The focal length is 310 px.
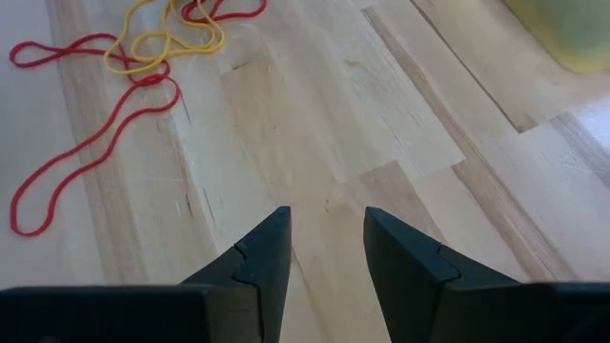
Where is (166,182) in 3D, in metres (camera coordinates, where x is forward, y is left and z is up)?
(0.216, 0.096, -0.008)

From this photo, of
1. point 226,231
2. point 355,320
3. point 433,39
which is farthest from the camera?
point 433,39

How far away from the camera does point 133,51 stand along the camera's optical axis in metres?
0.260

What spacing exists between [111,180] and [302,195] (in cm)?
13.5

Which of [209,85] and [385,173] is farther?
[209,85]

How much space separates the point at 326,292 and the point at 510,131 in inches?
6.65

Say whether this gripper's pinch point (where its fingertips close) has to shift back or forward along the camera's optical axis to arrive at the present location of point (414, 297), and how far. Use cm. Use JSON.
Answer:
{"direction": "back", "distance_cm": 3.8}

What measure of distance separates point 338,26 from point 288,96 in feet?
0.266

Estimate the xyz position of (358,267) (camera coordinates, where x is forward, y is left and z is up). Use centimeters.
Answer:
(18.9, -3.3, -5.9)

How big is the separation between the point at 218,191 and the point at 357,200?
0.094m

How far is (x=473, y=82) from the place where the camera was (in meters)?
0.235

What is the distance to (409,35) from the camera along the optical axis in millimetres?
255

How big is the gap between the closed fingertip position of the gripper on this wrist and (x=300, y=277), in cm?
9.3

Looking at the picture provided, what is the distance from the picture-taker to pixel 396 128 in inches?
8.80

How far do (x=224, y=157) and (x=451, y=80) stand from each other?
180 millimetres

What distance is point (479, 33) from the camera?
25.2 centimetres

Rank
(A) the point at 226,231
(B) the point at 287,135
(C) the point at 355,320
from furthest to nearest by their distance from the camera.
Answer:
1. (B) the point at 287,135
2. (A) the point at 226,231
3. (C) the point at 355,320

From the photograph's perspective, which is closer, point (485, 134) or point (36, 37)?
point (485, 134)

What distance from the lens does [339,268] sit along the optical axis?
18.9cm

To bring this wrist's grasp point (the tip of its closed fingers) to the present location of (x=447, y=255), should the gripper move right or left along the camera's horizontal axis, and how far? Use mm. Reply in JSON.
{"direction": "right", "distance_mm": 23}

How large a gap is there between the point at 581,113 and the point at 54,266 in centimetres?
37.3

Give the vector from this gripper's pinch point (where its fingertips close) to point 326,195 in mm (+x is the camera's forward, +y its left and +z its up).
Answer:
(98, -4, 2)

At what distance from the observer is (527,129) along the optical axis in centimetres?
21.8

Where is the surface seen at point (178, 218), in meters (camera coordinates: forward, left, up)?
(0.205, 0.083, -0.032)

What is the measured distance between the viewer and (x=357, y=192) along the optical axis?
207mm

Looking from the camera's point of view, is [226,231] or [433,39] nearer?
[226,231]

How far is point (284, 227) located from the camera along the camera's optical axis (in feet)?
0.291
